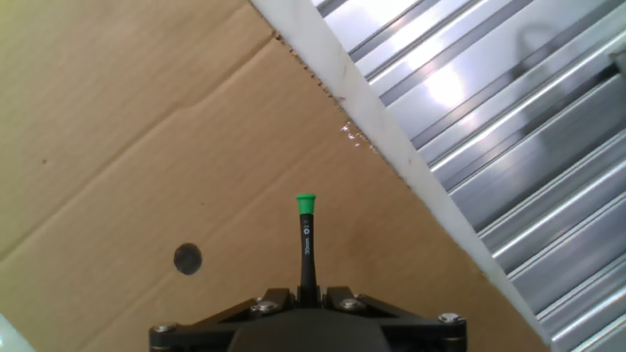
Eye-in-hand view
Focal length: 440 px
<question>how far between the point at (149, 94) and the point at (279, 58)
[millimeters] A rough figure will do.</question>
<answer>96 mm</answer>
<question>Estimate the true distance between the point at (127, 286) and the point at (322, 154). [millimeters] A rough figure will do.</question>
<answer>172 mm</answer>
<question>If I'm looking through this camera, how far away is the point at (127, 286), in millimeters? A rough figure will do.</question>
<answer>324 mm</answer>
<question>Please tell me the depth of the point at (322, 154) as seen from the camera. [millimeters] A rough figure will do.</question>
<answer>318 mm</answer>
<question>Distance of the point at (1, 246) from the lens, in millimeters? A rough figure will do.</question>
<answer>322 mm</answer>
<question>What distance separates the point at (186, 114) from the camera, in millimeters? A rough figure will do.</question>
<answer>315 mm</answer>
